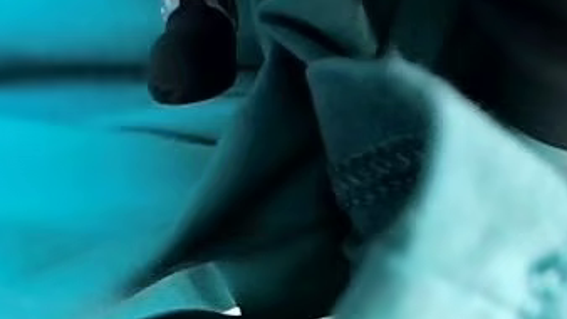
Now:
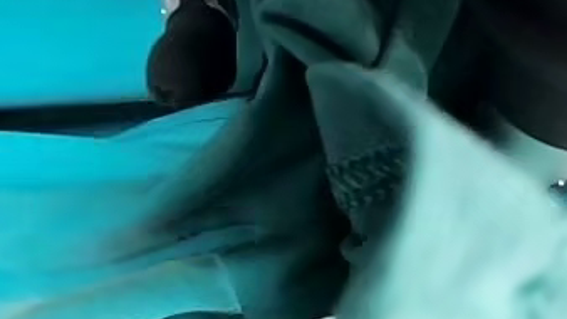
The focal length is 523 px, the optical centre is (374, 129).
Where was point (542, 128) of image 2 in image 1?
on the gripper
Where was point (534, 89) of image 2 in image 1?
on the gripper
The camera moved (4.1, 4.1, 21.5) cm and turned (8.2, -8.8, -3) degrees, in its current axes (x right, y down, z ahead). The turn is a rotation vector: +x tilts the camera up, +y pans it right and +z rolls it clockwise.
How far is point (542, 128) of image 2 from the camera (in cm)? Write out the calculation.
Match in image 1: it moves with the camera, so can't triangulate
Estimated depth ≈ 7.2 cm
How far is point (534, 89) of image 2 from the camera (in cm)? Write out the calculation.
Match in image 1: it moves with the camera, so can't triangulate
Estimated depth ≈ 6.7 cm
